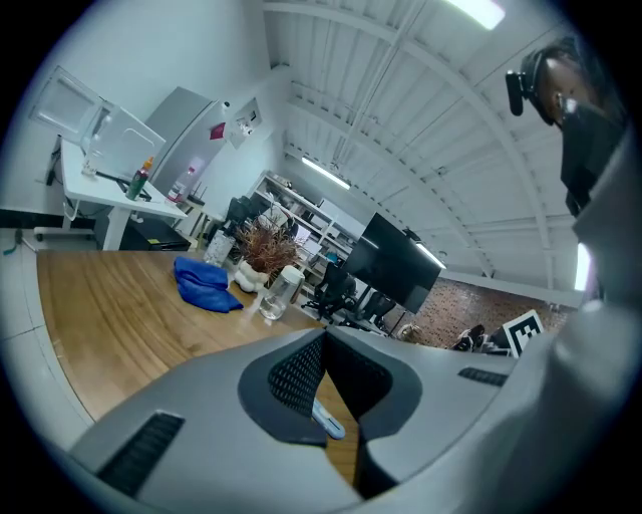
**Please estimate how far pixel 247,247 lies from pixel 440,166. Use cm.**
Roughly 254 cm in a straight line.

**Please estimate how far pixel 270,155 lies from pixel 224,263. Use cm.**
Roughly 321 cm in a straight line.

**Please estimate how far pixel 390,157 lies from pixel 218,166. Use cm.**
Roughly 248 cm in a straight line.

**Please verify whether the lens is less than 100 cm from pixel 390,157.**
No

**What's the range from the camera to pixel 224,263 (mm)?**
Around 537 mm.

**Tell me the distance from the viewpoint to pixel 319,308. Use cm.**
285 cm, roughly.

